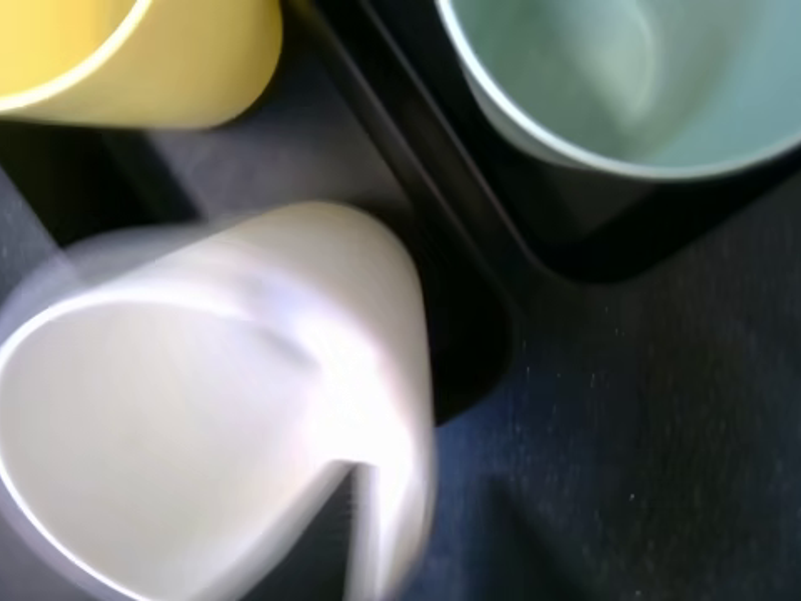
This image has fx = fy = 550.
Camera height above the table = 167 mm
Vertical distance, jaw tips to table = 76 mm
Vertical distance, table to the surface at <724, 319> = 0 mm
